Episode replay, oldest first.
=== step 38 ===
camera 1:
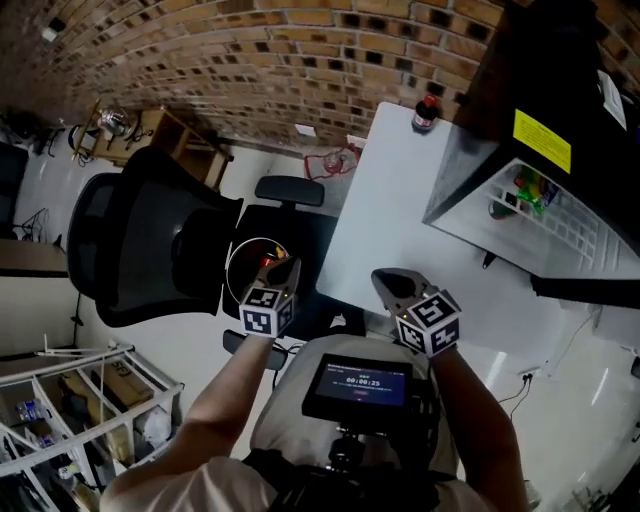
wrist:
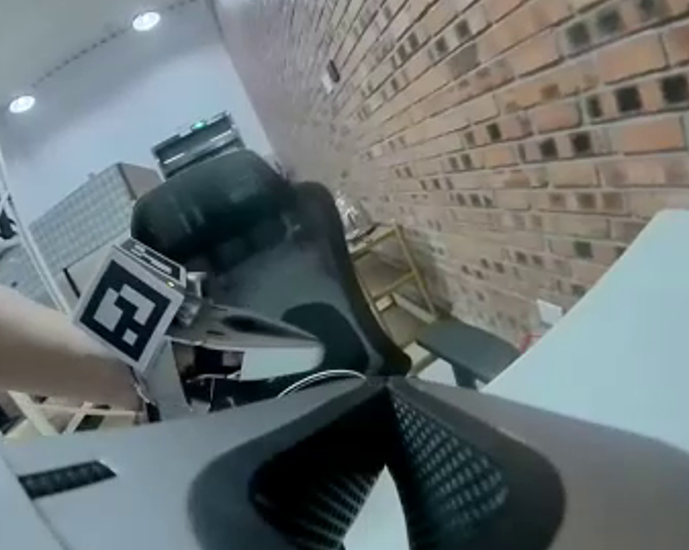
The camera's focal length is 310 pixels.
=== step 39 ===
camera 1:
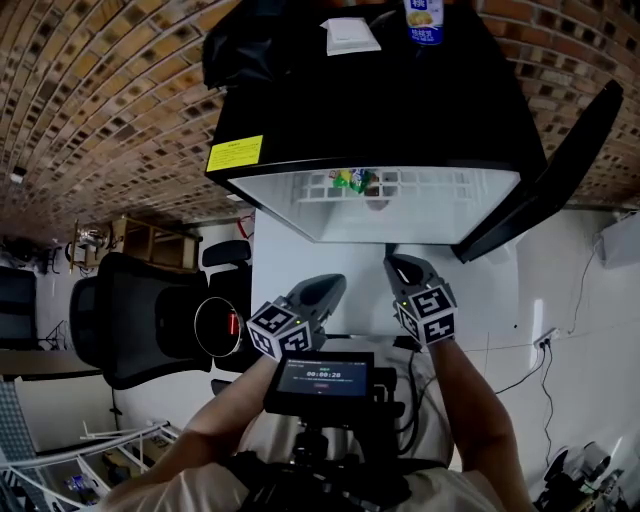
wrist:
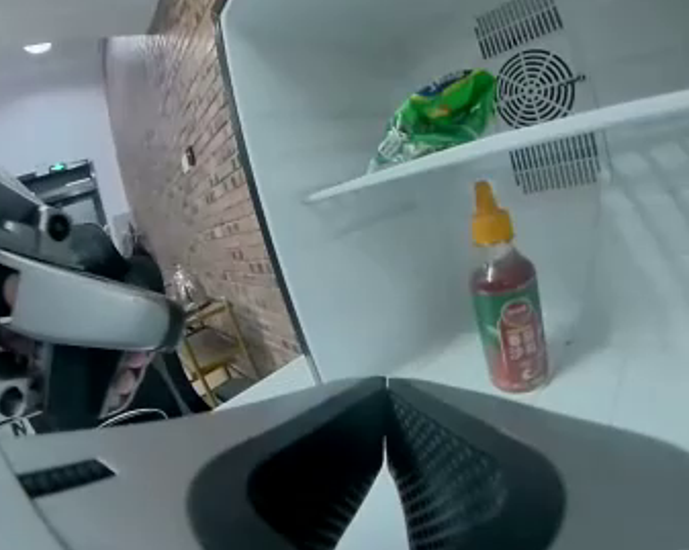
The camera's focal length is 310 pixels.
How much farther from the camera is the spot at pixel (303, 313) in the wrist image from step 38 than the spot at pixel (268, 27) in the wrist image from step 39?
46 centimeters.
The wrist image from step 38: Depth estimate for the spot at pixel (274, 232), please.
68 centimeters.
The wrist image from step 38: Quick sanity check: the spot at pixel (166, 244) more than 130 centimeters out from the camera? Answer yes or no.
No.
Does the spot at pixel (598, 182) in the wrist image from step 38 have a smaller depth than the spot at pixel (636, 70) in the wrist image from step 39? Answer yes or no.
No.
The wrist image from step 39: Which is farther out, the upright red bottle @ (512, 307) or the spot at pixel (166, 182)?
The spot at pixel (166, 182).
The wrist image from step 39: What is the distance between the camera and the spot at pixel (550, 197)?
26 centimeters.
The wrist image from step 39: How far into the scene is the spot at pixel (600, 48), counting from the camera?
16 centimeters.
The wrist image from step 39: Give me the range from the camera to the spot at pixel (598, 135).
20 centimeters.
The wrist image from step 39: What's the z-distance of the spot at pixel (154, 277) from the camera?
84 centimeters.
